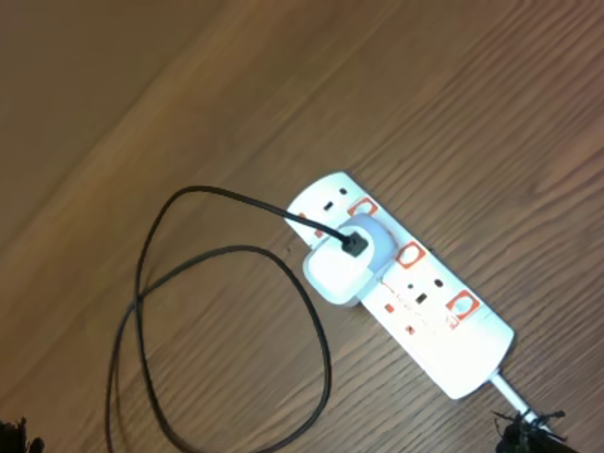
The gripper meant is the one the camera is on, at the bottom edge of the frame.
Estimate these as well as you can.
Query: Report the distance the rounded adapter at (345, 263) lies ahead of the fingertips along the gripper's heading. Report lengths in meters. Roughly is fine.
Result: 0.26 m.
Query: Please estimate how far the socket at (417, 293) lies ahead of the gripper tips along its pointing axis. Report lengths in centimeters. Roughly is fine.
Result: 25 cm.
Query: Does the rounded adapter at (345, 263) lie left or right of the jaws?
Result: Right.
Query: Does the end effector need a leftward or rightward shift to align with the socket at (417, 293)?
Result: Right.
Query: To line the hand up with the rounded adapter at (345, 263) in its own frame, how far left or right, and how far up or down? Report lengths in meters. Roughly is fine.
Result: 0.06 m to the right / 0.08 m down.
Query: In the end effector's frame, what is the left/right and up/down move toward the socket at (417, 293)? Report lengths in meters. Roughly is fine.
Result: 0.11 m to the right / 0.10 m down.
